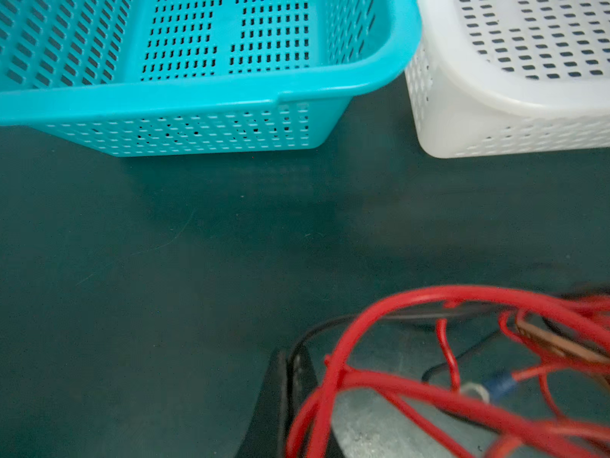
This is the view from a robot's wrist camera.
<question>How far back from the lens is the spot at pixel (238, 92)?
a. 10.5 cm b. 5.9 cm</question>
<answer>a.</answer>
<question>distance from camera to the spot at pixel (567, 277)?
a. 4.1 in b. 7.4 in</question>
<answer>b.</answer>
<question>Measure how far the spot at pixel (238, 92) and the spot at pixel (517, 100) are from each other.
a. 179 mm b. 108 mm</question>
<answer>b.</answer>
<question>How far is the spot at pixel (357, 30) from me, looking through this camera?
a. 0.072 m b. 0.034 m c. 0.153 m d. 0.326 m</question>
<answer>c.</answer>
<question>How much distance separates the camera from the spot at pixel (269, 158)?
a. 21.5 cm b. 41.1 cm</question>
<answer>a.</answer>
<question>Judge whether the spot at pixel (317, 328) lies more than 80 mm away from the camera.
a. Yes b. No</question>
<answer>a.</answer>
